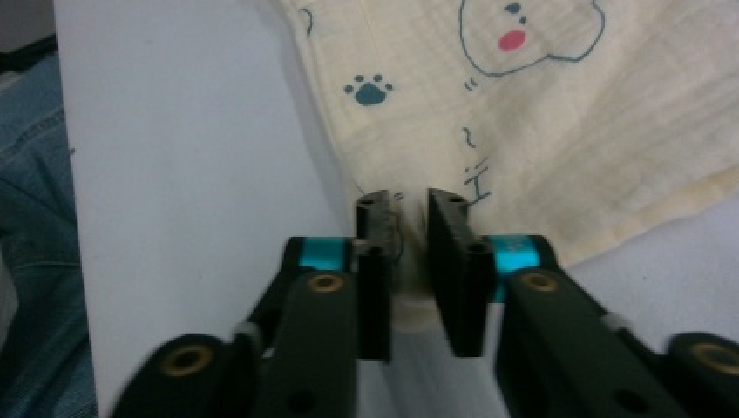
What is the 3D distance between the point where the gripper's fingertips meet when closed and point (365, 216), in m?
0.03

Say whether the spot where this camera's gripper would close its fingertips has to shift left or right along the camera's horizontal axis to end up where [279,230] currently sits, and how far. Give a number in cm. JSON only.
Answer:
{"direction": "left", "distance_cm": 3.9}

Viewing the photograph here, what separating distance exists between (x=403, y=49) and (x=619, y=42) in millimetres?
75

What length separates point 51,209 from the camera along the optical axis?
25.2 cm

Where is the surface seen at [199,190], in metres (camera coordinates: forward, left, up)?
(0.140, 0.063, 0.007)

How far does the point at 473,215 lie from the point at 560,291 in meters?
0.04

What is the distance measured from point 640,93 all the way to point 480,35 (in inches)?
2.26

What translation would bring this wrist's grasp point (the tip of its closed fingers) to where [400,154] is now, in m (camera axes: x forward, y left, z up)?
(0.002, 0.000, 0.023)

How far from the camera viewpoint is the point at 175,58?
171 millimetres

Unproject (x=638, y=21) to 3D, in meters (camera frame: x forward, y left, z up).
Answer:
(0.131, -0.094, 0.065)

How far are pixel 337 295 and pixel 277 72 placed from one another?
119 millimetres

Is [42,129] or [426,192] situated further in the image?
[42,129]

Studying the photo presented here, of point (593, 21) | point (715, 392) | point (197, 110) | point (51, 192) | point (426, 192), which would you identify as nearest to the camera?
point (715, 392)

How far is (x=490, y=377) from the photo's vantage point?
0.324 ft

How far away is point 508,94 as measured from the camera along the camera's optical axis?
130 mm

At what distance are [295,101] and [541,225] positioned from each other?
0.10 metres

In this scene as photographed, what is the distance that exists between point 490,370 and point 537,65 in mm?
101

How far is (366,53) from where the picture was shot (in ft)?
0.49

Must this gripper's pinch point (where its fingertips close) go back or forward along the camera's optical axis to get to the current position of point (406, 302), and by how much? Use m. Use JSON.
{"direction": "back", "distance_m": 0.019}

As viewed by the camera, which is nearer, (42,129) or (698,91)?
(698,91)

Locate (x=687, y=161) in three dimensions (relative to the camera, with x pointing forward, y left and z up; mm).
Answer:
(108, -92, 14)

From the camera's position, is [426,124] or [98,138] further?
[98,138]

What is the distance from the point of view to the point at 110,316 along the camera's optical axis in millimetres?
126

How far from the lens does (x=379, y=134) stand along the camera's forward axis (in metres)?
0.12

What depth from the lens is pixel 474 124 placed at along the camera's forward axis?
116 millimetres

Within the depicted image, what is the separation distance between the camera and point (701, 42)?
123 millimetres

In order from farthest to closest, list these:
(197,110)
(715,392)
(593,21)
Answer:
(197,110) → (593,21) → (715,392)
